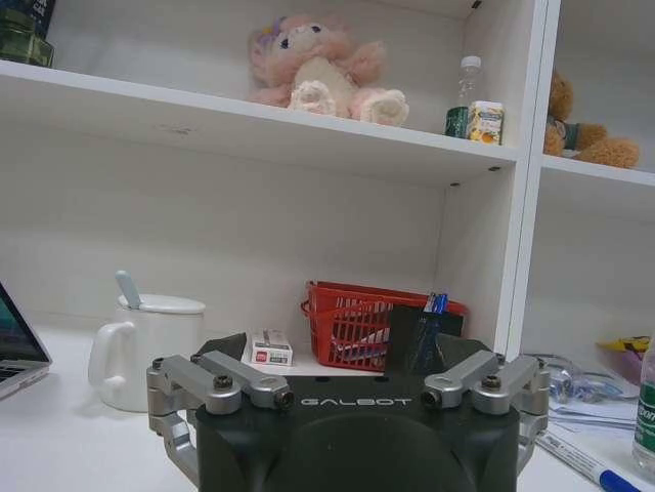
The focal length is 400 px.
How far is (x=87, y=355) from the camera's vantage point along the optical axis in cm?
49.9

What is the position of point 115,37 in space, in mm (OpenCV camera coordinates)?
(-378, -386, 724)

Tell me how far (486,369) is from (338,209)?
24.97 inches

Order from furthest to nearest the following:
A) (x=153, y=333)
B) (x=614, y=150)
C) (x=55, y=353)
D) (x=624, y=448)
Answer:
(x=614, y=150), (x=55, y=353), (x=624, y=448), (x=153, y=333)

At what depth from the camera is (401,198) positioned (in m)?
0.780

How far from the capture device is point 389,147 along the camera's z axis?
0.563 meters

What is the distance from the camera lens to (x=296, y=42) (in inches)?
25.78

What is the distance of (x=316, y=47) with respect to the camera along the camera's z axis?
0.658 meters

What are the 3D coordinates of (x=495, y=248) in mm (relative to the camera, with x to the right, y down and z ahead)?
(250, -1, 576)

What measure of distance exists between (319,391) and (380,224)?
659 mm

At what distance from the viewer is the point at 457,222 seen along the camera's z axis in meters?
0.714

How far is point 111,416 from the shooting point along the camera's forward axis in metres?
0.342

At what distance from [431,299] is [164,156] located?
0.530 m

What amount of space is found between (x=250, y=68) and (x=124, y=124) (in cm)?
25.9

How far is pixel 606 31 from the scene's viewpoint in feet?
2.529

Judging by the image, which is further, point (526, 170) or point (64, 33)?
point (64, 33)

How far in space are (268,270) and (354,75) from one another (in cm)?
37.3

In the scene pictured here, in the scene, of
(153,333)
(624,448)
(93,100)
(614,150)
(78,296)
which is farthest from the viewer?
(78,296)

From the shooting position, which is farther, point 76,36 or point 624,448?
point 76,36

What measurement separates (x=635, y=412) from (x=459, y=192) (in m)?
0.411

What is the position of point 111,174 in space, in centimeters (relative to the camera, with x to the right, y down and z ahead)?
(-38.2, -13.4, 72.0)

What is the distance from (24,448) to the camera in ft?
0.905
